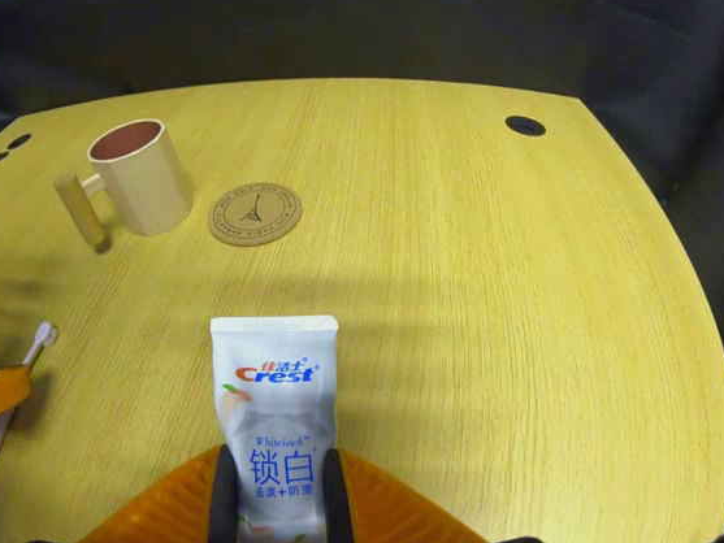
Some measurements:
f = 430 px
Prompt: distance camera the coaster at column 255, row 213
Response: 39.4 cm.

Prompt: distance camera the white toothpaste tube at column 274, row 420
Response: 12.8 cm.

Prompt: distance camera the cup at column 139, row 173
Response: 32.4 cm.

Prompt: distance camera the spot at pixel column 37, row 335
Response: 28.2 cm.

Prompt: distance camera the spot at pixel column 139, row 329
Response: 30.2 cm.

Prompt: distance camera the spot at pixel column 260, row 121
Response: 51.9 cm.

